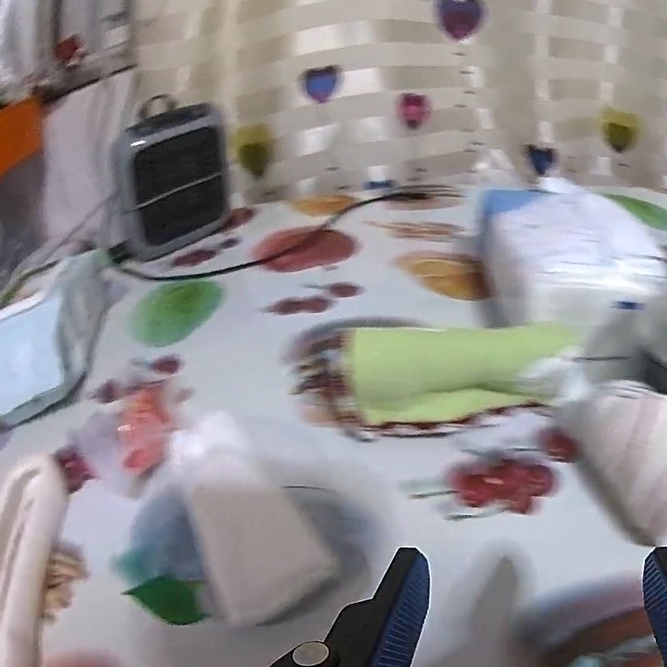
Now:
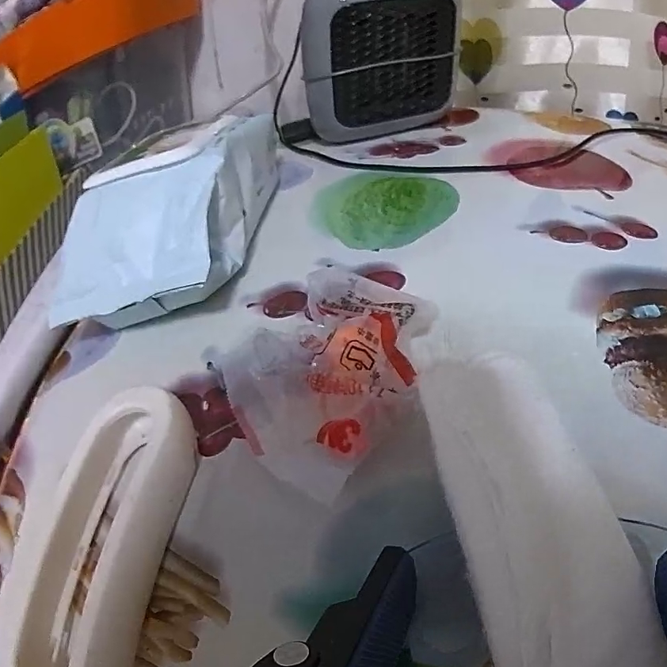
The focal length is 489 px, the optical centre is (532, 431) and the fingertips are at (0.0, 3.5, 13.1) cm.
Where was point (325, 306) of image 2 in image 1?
[125, 390]
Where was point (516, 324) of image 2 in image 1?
[242, 380]
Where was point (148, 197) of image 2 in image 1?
[21, 332]
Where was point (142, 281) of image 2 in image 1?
[25, 389]
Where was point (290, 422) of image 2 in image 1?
[112, 461]
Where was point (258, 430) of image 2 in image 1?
[100, 471]
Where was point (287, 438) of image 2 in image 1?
[111, 470]
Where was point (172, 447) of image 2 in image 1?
[52, 493]
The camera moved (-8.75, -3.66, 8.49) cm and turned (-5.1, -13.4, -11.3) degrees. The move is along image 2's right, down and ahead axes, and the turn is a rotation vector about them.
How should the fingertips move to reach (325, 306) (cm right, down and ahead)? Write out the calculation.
Same point in image 1: (125, 390)
Lens distortion: too large to triangulate
Depth by eye ≈ 14.7 cm
Right of the camera ≈ -6.8 cm
Down from the camera ≈ -4.1 cm
Offset = (right, down, depth) − fingertips = (-6.8, -4.1, 14.7) − (0.0, 3.5, 13.1) = (-6.8, -7.6, 1.6) cm
Would closing now pinch that exact spot? no
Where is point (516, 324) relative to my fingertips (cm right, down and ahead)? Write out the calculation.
Same point in image 1: (242, 380)
Lens distortion: too large to triangulate
Depth by eye ≈ 18.3 cm
Right of the camera = (x − centre x) × depth / focal length = (516 − 532) × 18.3 / 489 = -0.6 cm
Down from the camera = (y − centre y) × depth / focal length = (324 − 431) × 18.3 / 489 = -4.0 cm
Offset = (right, down, depth) − fingertips = (-0.6, -4.0, 18.3) − (0.0, 3.5, 13.1) = (-0.6, -7.5, 5.2) cm
Would closing now pinch that exact spot? no
